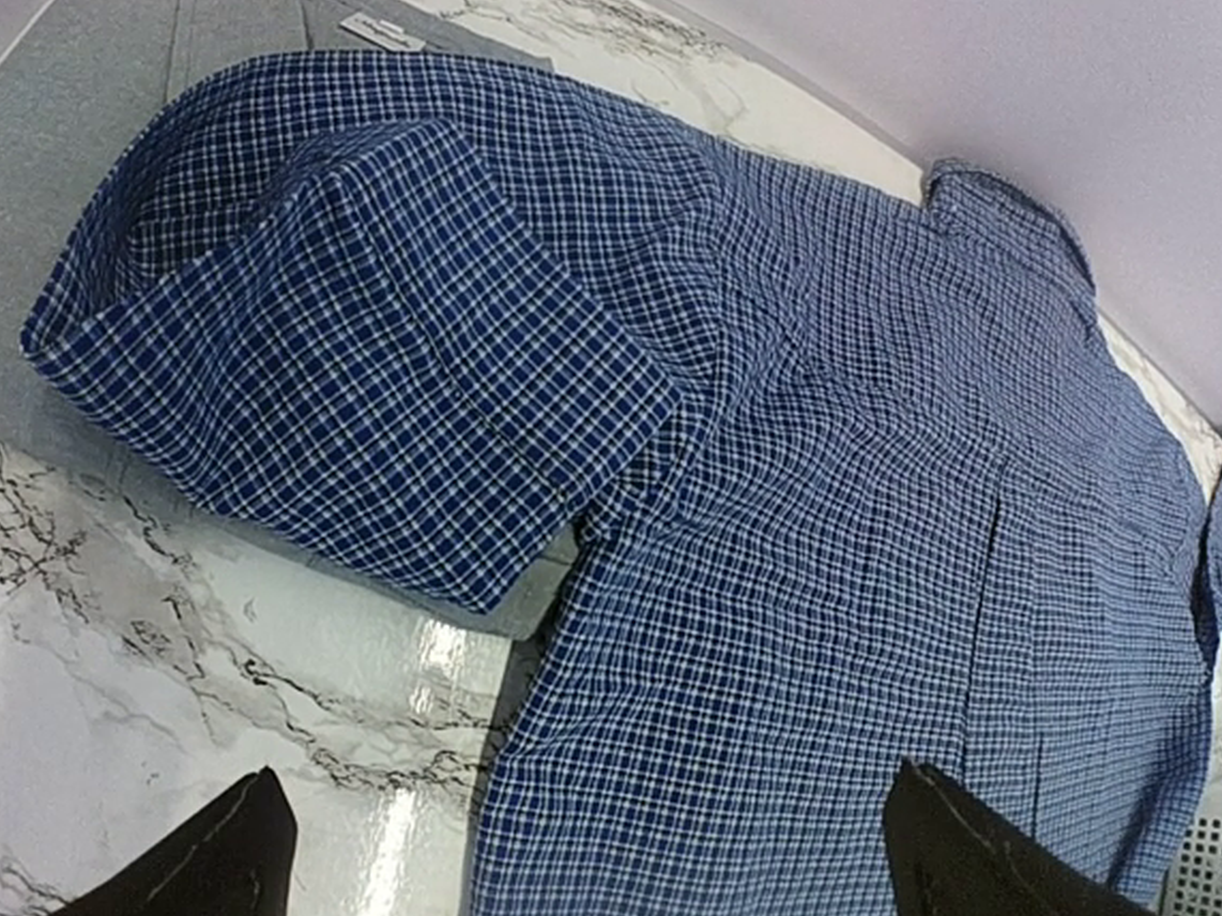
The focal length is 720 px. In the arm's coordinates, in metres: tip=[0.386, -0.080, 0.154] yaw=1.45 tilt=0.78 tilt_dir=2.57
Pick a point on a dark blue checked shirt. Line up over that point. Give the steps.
Dark blue checked shirt: pixel (424, 313)
Going straight down, the gripper lands at: (415, 712)
Offset right in the picture ≈ -0.012 m
Offset up in the picture ≈ 0.111 m
Picture right, in the arm's axes = (cos(yaw), sin(yaw)) = (cos(1.45), sin(1.45)) = (0.121, 0.993)
Picture up, in the arm's axes = (-sin(yaw), cos(yaw)) = (-0.993, 0.121)
Move = offset right · picture right + offset up · picture up = -0.012 · (0.121, 0.993) + 0.111 · (-0.993, 0.121) = (-0.112, 0.002) m
Target = tip + move = (0.386, -0.080) + (-0.112, 0.002) = (0.274, -0.078) m
Length of the move = √((-0.112)² + 0.002²) = 0.112 m
Lined up before the move (within 0.02 m)? 0.112 ≥ 0.02, so no
